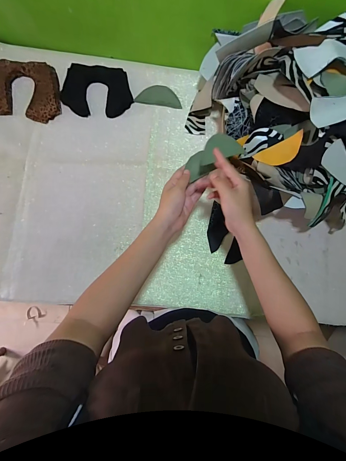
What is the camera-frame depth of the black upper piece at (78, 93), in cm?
63.8
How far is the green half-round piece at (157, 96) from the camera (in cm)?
65.0
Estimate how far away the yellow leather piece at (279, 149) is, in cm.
51.9
